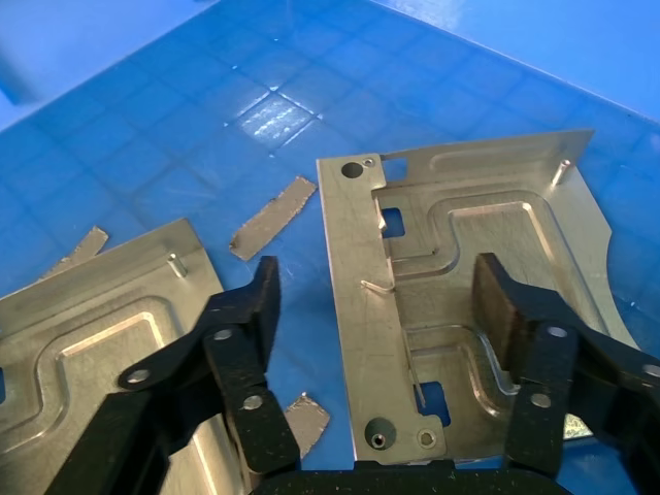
depth of the surface at 287,166 (cm) = 22.6
distance camera to the surface at 598,98 (cm) = 23.6
more remote of the surface at 26,29 and the surface at 132,34 = surface at 132,34
depth at the surface at 403,140 (cm) = 23.0
Distance (the surface at 54,50, the surface at 287,166) (cm) = 14.2
depth at the surface at 54,50 (cm) = 24.3
